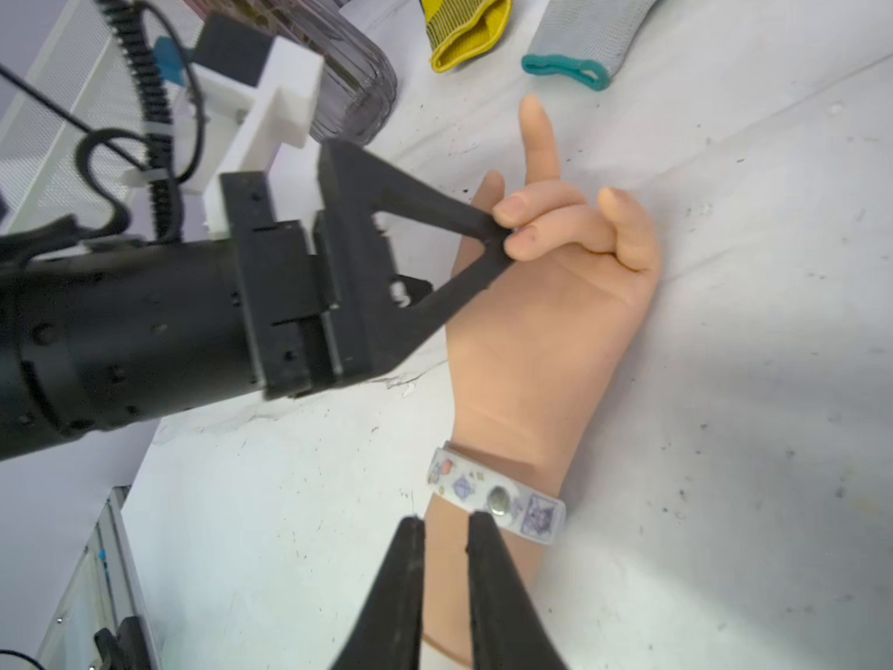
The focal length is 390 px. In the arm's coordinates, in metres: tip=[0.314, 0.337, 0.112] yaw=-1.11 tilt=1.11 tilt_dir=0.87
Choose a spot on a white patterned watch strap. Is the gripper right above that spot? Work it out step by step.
White patterned watch strap: pixel (528, 513)
Where the gripper would land: (588, 539)
Offset right in the image ~ -0.007 m
Offset up in the image ~ 0.007 m
Image right, in the arm's axes = (cos(yaw), sin(yaw)) = (cos(-1.11), sin(-1.11)) = (0.445, -0.896)
Image up, in the arm's axes = (-sin(yaw), cos(yaw)) = (0.896, 0.445)
Move = offset right * image right + offset up * image up = -0.007 * (0.445, -0.896) + 0.007 * (0.896, 0.445) = (0.003, 0.009) m
New position = tip + move = (0.314, 0.337) + (0.003, 0.009) = (0.317, 0.346) m
Distance to move = sqrt(0.003**2 + 0.009**2) = 0.009 m
Lined up (within 0.02 m)? 0.009 < 0.02, so yes
